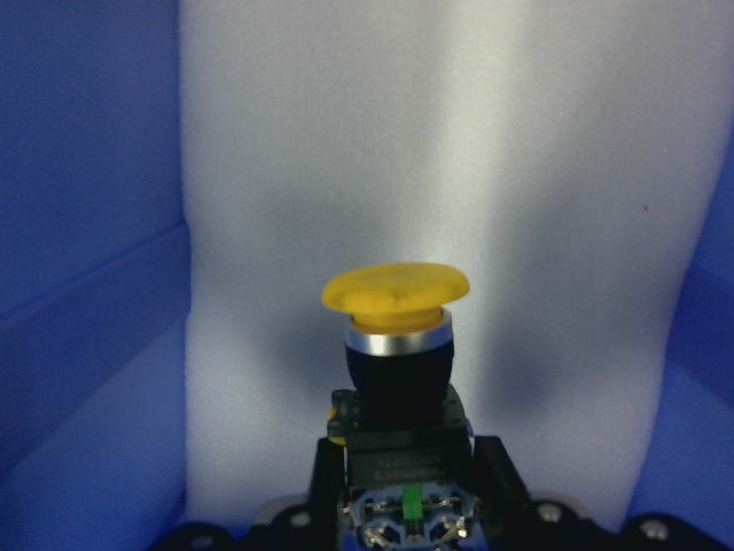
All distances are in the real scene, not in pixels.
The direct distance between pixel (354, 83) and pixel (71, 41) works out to 0.081 m.
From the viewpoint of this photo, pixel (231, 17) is 0.165 m away.
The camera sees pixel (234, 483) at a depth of 0.213 m.
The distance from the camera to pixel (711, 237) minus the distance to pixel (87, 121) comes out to 0.048 m.
